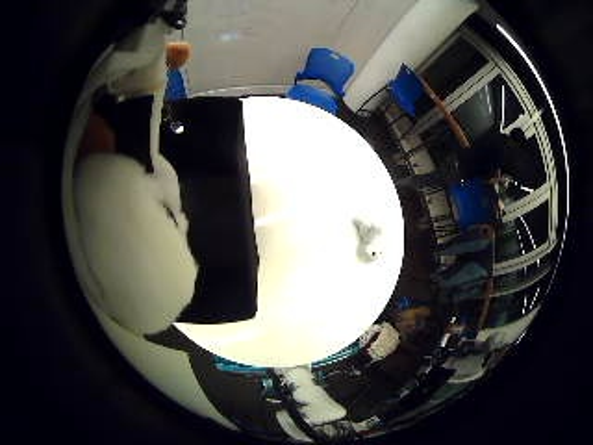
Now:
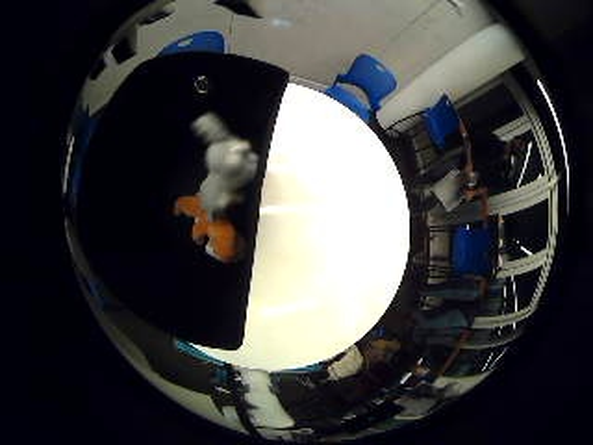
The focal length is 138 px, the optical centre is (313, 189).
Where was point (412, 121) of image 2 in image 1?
[379, 97]
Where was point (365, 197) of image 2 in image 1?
[346, 180]
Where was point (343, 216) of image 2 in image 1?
[330, 202]
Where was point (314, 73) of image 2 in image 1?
[273, 76]
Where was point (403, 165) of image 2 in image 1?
[378, 143]
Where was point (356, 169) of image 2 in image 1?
[331, 158]
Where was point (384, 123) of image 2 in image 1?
[353, 106]
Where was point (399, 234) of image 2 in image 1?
[388, 205]
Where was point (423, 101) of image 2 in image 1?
[384, 75]
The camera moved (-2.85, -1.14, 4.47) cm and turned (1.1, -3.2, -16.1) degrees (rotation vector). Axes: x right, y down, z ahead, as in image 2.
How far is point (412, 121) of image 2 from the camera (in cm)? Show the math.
Same point in image 1: (379, 97)
Lens distortion: too large to triangulate
Depth by eye ≈ 155.1 cm
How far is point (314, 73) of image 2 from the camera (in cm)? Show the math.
Same point in image 1: (273, 76)
Lens distortion: too large to triangulate
Depth by eye ≈ 135.6 cm
